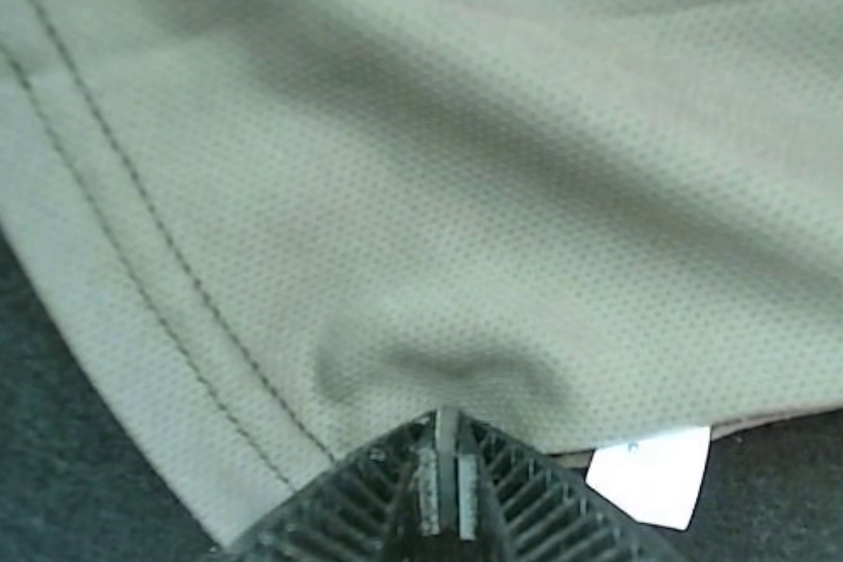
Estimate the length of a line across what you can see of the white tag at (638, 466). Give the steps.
Physical span ≈ 2.3 cm
Endpoints: (592, 457), (700, 480)
Span in the image = sqrt((700 - 592)^2 + (480 - 457)^2) = 110 px
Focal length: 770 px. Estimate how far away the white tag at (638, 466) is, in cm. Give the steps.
Distance = focal length * physical span / span in the image = 770 * 2.3 / 110 = 16.1 cm
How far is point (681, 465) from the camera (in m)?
0.152
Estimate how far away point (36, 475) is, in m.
0.147
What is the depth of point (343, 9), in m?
0.143
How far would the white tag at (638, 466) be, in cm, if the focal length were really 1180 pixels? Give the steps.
Distance = focal length * physical span / span in the image = 1180 * 2.3 / 110 = 24.7 cm
